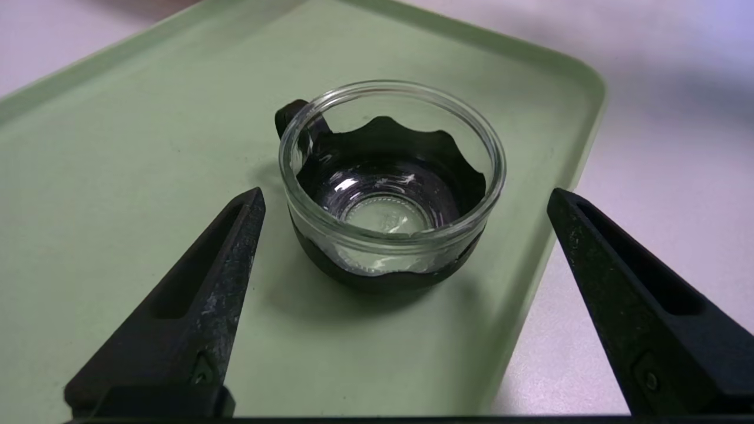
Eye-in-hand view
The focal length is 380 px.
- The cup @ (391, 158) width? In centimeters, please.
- 7.7 cm
